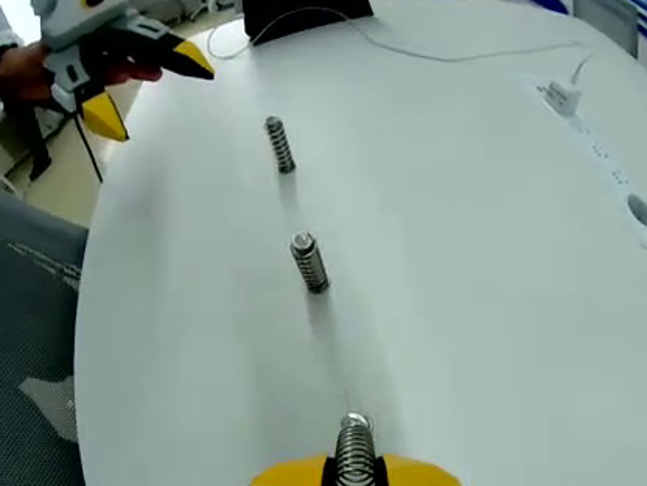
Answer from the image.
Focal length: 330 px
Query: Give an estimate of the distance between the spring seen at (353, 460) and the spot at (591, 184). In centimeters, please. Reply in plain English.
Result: Around 33.9cm, point to point.
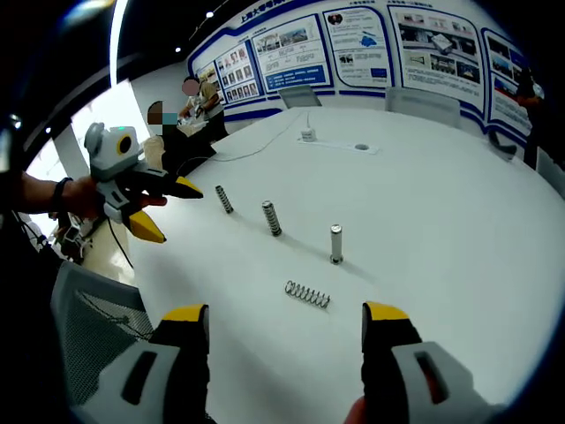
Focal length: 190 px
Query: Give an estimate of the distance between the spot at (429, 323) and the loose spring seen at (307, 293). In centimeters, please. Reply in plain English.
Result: Around 14.6cm, point to point.
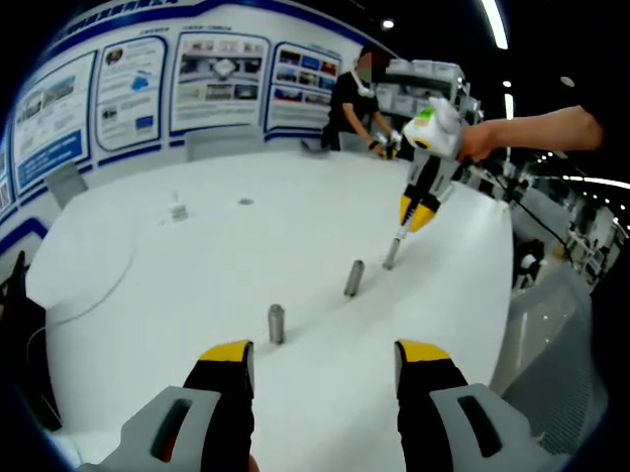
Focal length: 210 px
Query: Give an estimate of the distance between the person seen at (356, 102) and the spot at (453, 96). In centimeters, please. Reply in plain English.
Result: Around 124.9cm, point to point.
